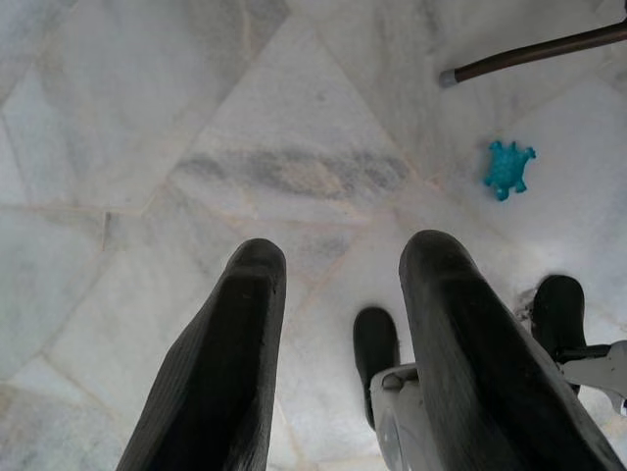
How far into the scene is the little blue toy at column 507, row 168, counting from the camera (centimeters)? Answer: 60.7cm
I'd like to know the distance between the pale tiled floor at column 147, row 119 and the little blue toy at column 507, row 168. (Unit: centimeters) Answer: 59.3cm
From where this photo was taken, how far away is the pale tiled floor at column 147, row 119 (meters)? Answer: 0.676m
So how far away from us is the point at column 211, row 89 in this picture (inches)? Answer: 26.2in
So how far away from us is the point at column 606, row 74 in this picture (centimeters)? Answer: 61.3cm
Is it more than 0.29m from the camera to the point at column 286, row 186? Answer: Yes
